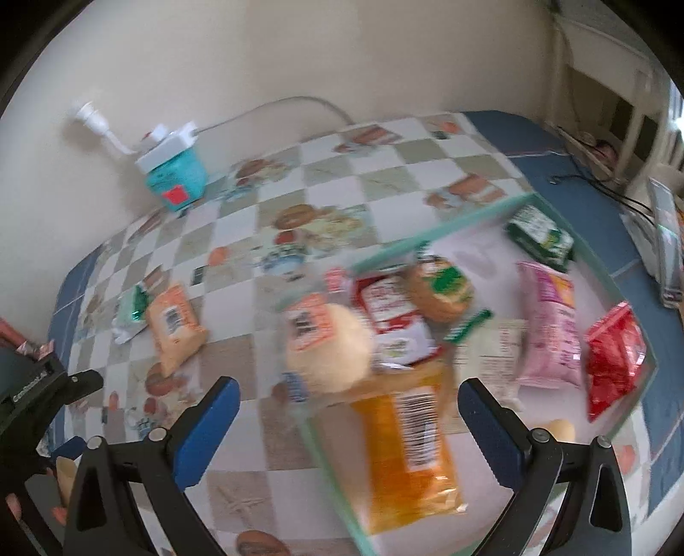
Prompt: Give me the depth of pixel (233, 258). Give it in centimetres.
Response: The camera is 27.9 cm from pixel (233, 258).

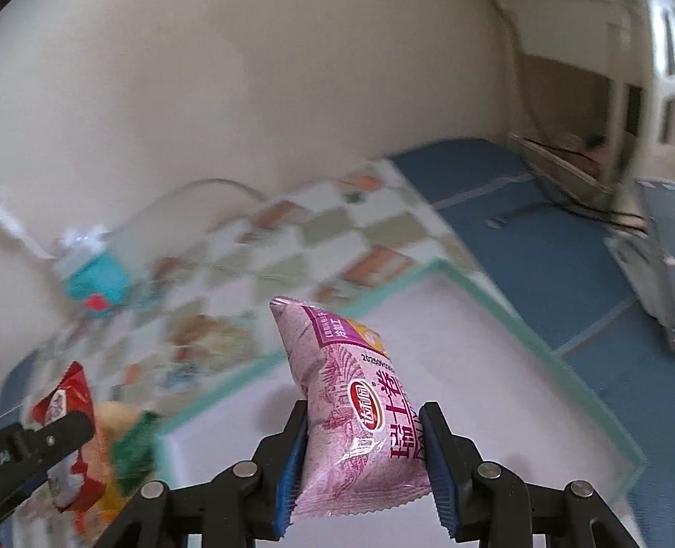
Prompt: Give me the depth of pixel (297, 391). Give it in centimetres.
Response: The camera is 24.0 cm from pixel (297, 391).

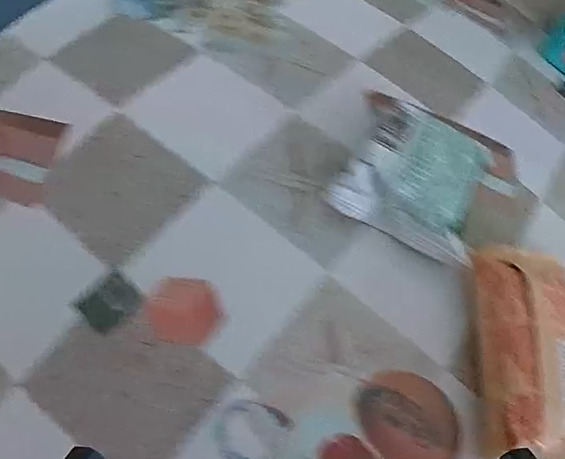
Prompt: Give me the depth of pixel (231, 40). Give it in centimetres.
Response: The camera is 27.1 cm from pixel (231, 40).

